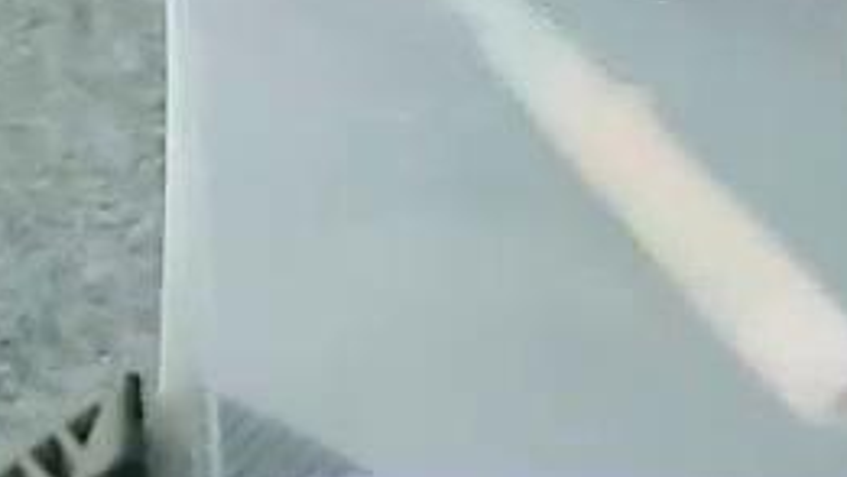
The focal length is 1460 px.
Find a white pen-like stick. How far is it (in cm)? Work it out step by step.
Location: (640, 180)
Opposite edges: (600, 199), (672, 134)
Span in pixels = √((672 − 600)² + (199 − 134)²) = 97 px
Physical span ≈ 1.8 cm
Distance from the camera = focal length × physical span / span in pixels = 1460 × 1.8 / 97 = 27.1 cm
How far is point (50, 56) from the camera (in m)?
0.274
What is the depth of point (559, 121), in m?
0.258
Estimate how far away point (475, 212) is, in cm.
25.1
